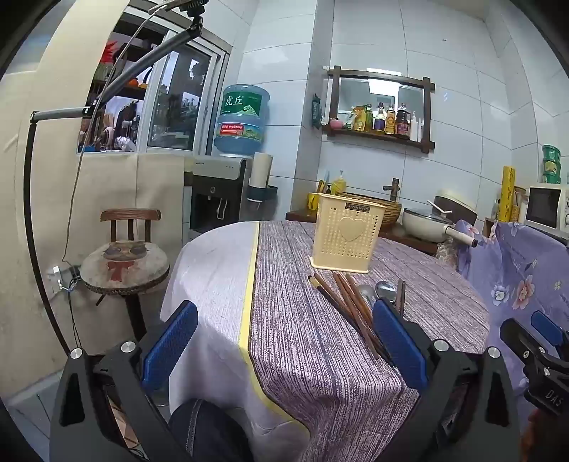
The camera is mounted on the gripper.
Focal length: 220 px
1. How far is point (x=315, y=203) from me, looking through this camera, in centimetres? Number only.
135.9
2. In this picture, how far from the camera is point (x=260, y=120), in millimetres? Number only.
1023
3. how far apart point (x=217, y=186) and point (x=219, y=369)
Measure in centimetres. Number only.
92.0
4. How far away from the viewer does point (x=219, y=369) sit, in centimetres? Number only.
24.0
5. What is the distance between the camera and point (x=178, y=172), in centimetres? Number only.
100.8
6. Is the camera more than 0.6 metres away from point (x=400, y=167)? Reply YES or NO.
YES
